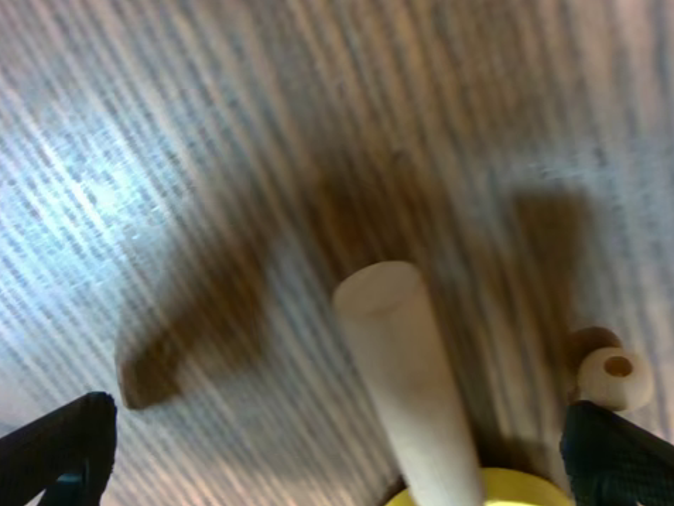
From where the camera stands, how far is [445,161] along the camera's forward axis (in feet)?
0.258

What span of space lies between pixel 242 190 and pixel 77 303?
0.043 meters

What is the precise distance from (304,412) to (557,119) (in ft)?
0.249

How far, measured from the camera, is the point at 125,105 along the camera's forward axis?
78mm

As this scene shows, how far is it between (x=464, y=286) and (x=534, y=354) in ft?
0.071

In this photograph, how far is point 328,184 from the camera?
0.081 m

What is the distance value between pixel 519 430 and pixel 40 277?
0.344ft

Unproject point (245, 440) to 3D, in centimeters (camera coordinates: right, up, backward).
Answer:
(-2.1, -4.3, -10.4)

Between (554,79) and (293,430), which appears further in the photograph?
(293,430)

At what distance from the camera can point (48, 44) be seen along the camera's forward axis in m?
0.075

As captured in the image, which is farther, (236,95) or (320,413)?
(320,413)

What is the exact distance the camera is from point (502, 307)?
88mm

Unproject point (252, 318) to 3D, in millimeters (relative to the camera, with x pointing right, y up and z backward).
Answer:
(-17, -13, -92)

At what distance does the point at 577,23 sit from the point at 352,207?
0.149 feet

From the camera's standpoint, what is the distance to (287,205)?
0.083 meters

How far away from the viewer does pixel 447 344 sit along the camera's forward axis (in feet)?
0.302

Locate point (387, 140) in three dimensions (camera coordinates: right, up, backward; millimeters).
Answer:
(9, 19, -78)

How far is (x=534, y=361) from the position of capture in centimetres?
9.2

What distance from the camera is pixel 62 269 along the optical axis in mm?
90

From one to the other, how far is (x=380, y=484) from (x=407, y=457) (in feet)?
0.076

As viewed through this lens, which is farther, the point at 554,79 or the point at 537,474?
the point at 537,474
